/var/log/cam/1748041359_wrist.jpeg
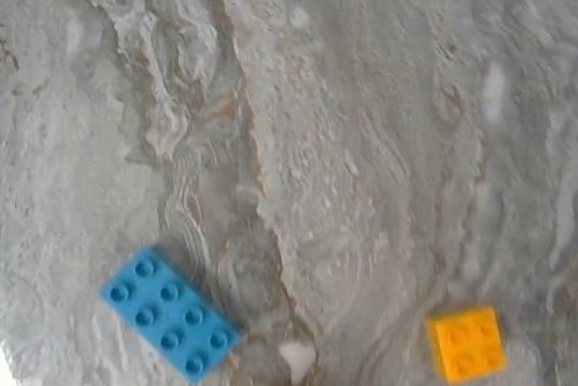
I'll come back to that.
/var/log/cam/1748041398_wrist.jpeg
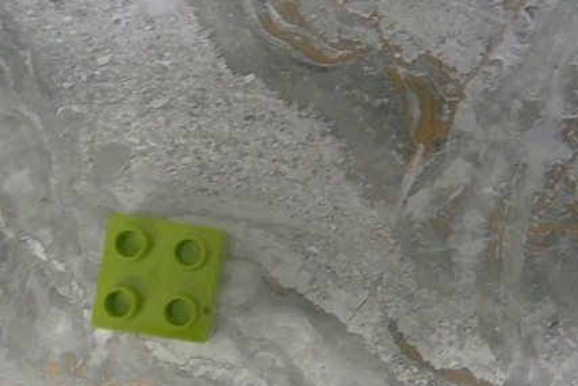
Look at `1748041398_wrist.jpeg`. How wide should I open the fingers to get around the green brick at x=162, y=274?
0.032 m.

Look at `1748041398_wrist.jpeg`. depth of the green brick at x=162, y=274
0.143 m.

